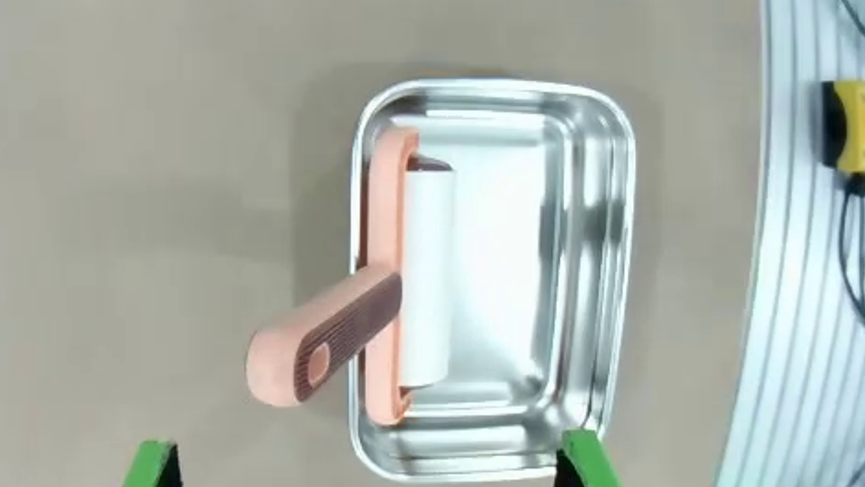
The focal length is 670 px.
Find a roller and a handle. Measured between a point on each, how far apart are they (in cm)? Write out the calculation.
Roller: at (390, 311), depth: about 26.3 cm
Handle: at (296, 353), depth: about 17.8 cm
Difference across the image: about 3.0 cm
Depth difference = 26.3 - 17.8 = 8.5 cm
Total distance = sqrt(difference across the image^2 + depth difference^2) = sqrt(3.0^2 + 8.5^2) = 9.0 cm
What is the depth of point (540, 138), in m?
0.332
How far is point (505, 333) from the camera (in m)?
0.351
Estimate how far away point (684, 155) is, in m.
0.339
